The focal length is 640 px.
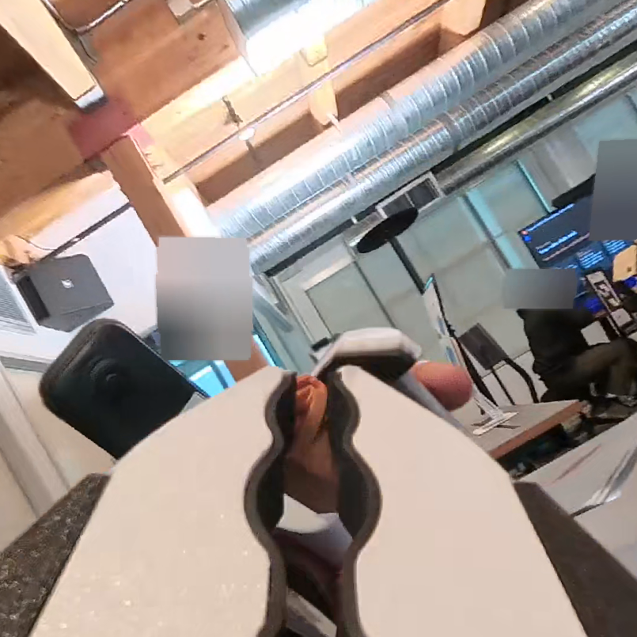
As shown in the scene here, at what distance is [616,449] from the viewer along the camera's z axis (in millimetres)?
661

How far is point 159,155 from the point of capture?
14.802ft

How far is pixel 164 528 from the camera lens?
8.2cm

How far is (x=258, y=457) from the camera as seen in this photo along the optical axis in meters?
0.097

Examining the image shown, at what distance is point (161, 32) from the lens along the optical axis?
3.507 meters

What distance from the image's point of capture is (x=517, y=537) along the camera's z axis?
83 millimetres

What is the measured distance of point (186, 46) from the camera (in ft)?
11.446

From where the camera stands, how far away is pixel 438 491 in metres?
0.091
